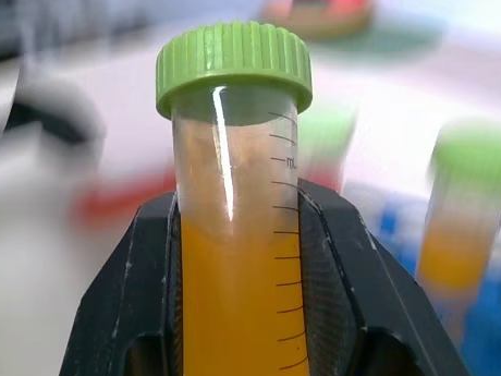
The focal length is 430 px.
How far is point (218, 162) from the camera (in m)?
0.080
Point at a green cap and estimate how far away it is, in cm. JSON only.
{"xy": [235, 52], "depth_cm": 8.0}
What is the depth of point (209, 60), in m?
0.080
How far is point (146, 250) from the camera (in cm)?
7.4
